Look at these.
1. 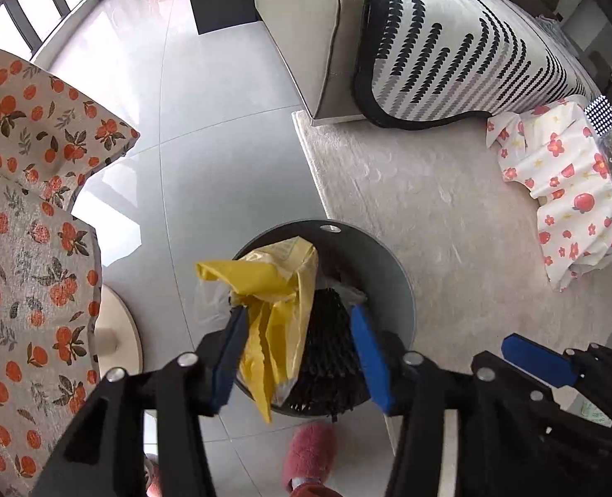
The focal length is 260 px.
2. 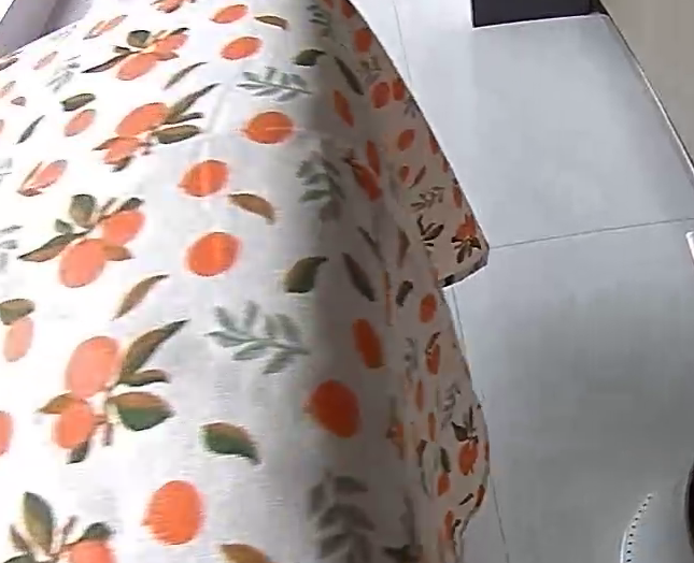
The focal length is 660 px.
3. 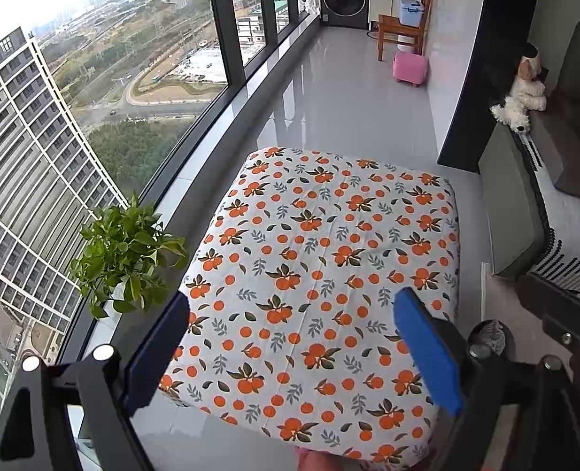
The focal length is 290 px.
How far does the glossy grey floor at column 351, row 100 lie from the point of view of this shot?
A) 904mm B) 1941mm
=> B
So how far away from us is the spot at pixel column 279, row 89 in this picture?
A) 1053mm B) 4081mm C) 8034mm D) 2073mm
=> D
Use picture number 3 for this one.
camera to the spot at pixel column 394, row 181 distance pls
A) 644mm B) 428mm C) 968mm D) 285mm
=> A
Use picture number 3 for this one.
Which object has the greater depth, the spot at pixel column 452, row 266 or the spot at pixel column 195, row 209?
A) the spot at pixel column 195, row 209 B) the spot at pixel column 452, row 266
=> A
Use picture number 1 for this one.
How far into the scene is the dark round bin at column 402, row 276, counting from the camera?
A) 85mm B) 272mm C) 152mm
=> B
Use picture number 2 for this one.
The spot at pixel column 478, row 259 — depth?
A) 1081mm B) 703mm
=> B
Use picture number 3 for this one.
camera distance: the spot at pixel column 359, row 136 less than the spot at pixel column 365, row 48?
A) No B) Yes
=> B
